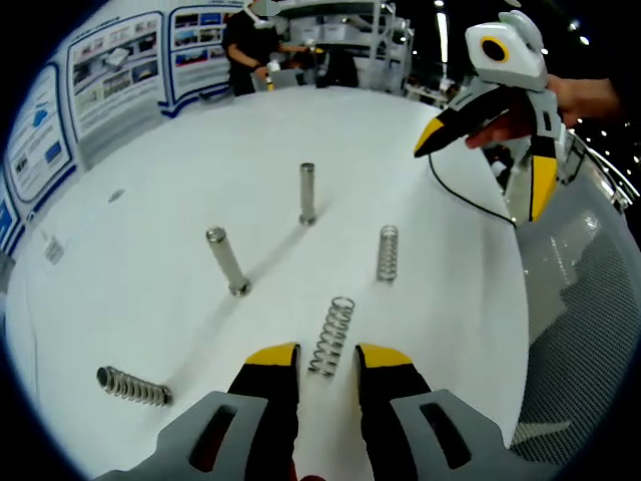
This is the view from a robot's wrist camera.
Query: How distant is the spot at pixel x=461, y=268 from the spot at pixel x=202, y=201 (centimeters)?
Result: Roughly 28.4 cm in a straight line.
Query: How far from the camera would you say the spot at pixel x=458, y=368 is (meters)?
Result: The camera is 0.108 m from the spot at pixel x=458, y=368.
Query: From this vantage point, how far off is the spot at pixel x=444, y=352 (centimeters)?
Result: It's roughly 11.7 cm from the lens.
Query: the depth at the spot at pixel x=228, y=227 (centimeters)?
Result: About 18.9 cm from the camera.
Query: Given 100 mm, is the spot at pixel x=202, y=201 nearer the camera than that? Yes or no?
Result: no
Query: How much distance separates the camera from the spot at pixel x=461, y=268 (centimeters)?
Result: Depth: 16.8 cm.
